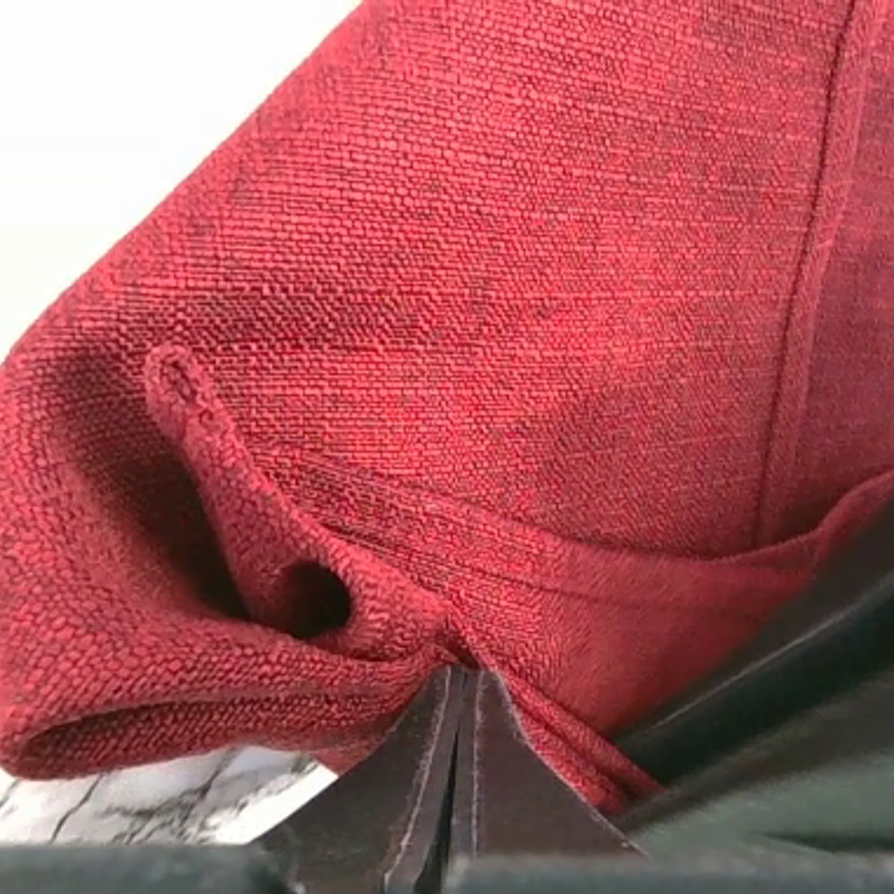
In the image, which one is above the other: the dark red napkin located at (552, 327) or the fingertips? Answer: The dark red napkin located at (552, 327)
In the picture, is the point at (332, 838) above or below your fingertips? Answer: Below
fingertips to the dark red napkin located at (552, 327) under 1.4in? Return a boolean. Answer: False
